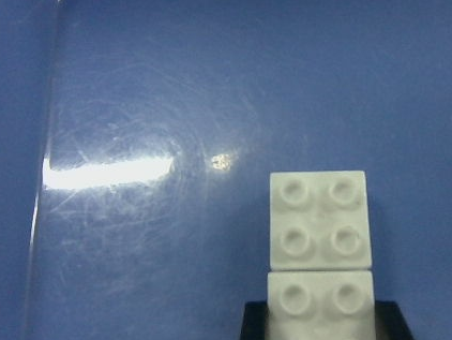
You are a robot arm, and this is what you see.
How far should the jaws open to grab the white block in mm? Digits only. 31
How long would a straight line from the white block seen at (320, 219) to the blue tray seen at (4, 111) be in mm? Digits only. 122
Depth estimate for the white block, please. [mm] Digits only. 160
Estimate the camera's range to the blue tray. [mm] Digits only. 183
